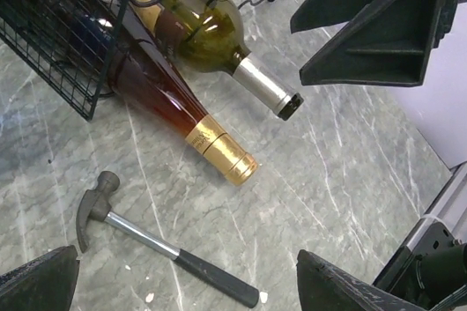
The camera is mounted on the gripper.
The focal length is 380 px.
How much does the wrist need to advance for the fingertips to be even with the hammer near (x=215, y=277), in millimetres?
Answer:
approx. 77 mm
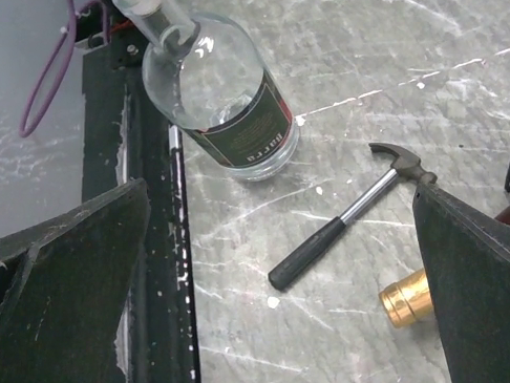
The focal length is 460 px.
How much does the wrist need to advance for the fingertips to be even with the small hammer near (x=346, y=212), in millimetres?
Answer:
approx. 125 mm
